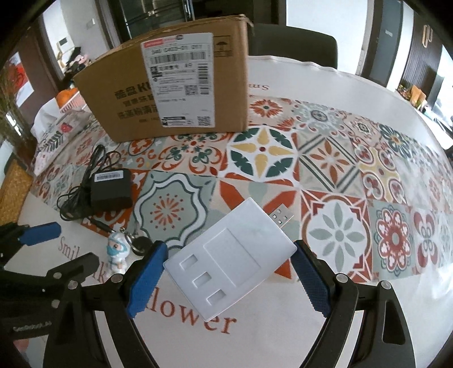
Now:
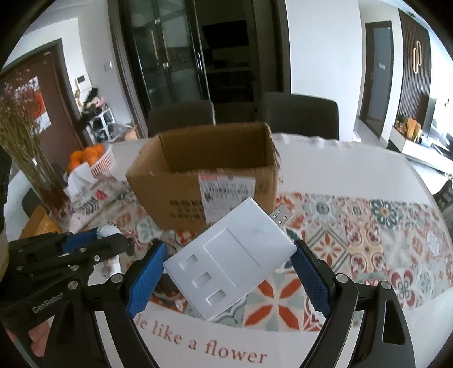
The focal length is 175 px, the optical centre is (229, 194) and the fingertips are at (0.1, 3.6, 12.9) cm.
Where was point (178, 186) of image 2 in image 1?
[121, 68]
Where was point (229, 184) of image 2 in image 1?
[178, 48]
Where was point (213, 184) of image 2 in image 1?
[159, 52]
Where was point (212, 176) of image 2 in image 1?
[157, 40]
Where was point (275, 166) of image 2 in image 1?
[240, 16]
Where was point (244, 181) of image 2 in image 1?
[197, 38]
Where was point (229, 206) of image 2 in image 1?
[183, 83]
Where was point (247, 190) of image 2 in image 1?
[203, 51]
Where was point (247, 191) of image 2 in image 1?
[203, 53]
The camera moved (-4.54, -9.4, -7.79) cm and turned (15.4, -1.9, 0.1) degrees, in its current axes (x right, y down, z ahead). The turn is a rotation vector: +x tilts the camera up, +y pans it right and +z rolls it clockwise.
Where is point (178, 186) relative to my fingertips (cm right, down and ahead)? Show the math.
Same point in image 1: (121, 68)
Lens distortion: too large to triangulate
Estimated depth ≈ 24.6 cm
Right of the camera ≈ -7.3 cm
Down from the camera ≈ -1.2 cm
Offset = (right, down, depth) − fingertips = (-7.3, -1.2, 24.6) − (0.1, 3.6, 12.9) = (-7.4, -4.8, 11.7) cm
Between the fingers? no
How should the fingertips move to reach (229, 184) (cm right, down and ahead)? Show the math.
Same point in image 1: (178, 48)
Lens distortion: too large to triangulate
Estimated depth ≈ 23.4 cm
Right of the camera = (x − centre x) × depth / focal length = (229 − 229) × 23.4 / 175 = 0.0 cm
Down from the camera = (y − centre y) × depth / focal length = (184 − 194) × 23.4 / 175 = -1.3 cm
Offset = (right, down, depth) − fingertips = (0.0, -1.3, 23.4) − (0.1, 3.6, 12.9) = (-0.1, -4.9, 10.5) cm
Between the fingers? no
